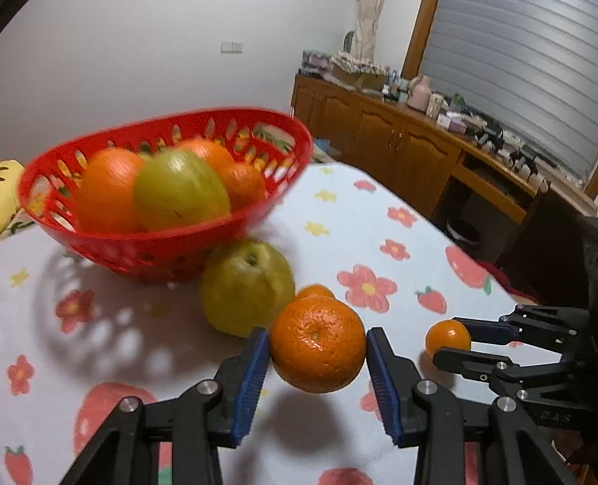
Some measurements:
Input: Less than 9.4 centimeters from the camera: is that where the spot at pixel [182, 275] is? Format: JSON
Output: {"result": false}
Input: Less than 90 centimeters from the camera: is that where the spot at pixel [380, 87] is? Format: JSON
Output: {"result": false}
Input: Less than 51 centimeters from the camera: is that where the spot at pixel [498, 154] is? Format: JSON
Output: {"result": false}
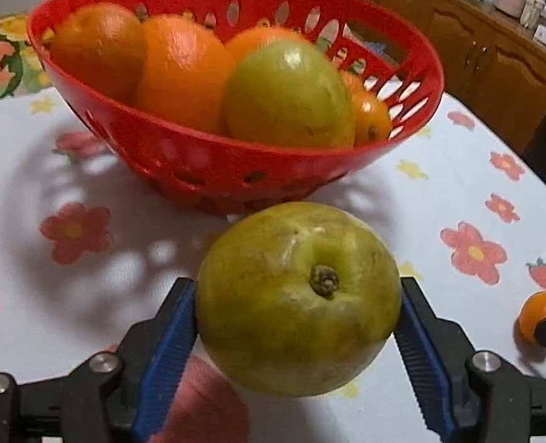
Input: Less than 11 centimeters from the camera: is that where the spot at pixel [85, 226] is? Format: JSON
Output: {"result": false}
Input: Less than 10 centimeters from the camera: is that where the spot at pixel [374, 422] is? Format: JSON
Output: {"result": false}
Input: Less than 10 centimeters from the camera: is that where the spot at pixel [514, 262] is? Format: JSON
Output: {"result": false}
